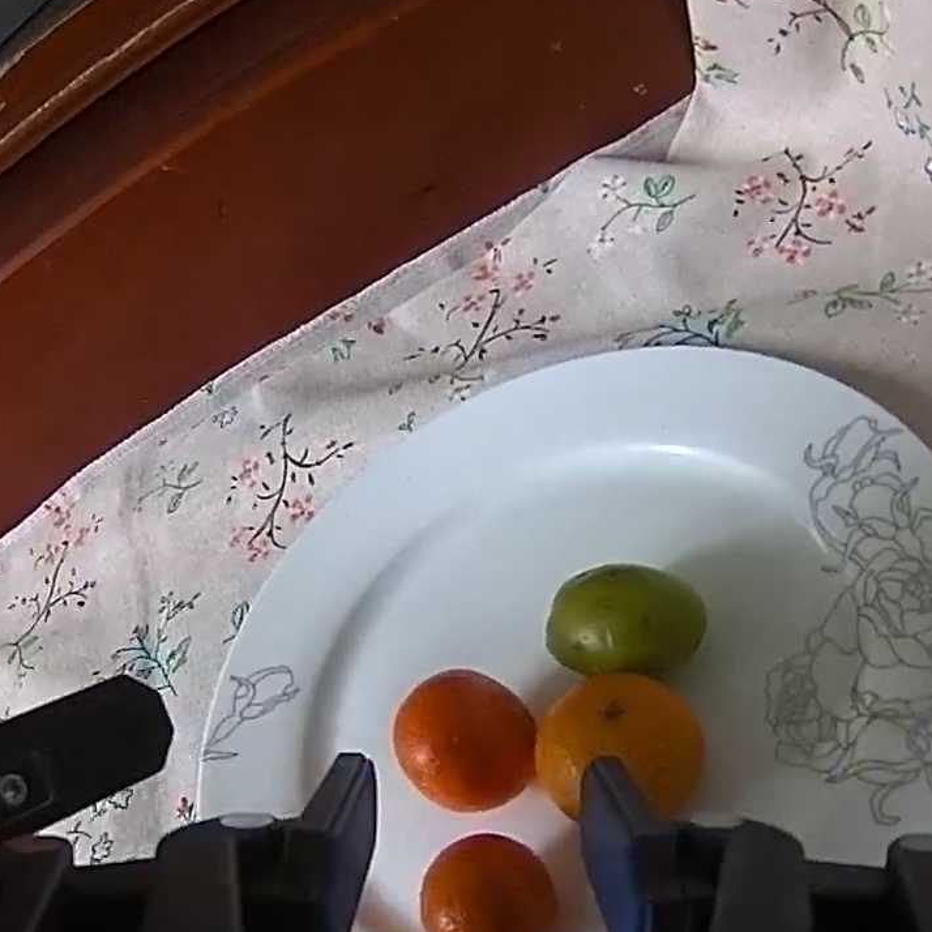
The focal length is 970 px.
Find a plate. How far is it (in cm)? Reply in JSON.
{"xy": [614, 456], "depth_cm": 26.5}
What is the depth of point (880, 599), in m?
0.199
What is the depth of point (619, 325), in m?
0.304
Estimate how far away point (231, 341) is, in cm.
36.9
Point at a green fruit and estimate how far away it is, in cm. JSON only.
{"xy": [624, 618], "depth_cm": 20.7}
